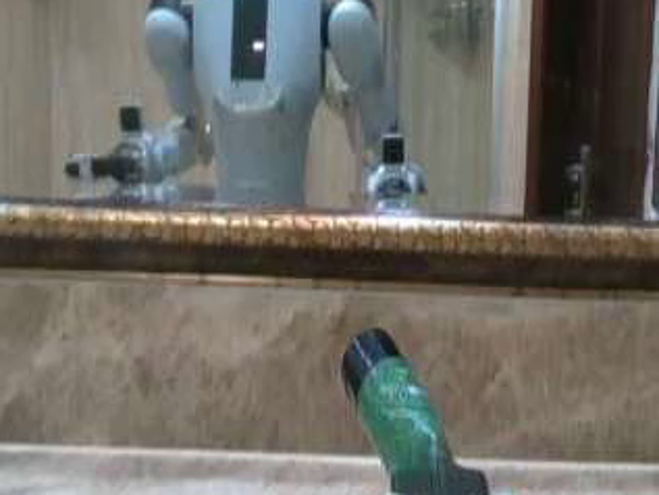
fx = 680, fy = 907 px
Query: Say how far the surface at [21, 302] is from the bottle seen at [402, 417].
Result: 52.9 cm.
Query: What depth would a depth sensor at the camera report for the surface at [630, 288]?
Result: 62.2 cm.
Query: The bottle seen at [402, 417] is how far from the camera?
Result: 24.4 cm.
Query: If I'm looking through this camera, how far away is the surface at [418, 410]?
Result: 24.5 cm.
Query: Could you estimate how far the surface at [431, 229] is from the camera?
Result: 61.3 cm.
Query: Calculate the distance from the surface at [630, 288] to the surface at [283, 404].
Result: 34.2 cm.
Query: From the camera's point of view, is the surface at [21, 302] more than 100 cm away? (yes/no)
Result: No.
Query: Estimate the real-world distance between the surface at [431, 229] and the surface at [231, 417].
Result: 23.3 cm.
